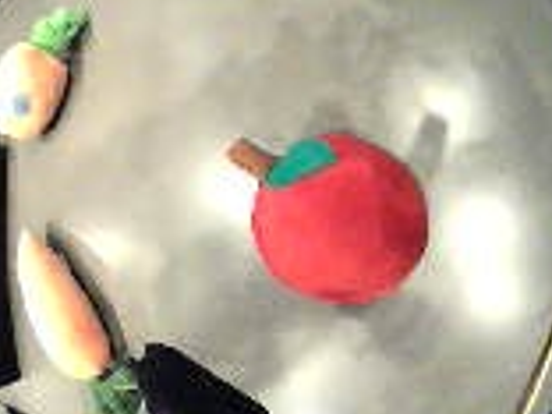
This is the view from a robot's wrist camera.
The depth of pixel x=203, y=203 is 18.4 cm.
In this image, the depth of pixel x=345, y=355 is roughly 16.2 cm.
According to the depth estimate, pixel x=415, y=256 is 11.4 cm from the camera.
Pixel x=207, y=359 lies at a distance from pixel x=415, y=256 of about 15.8 cm.
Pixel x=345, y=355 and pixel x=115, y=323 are 19.5 cm apart.
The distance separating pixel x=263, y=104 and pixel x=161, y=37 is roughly 12.1 cm.
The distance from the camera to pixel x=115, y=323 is 19.9 cm.
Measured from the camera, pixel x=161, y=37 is 19.6 cm away.
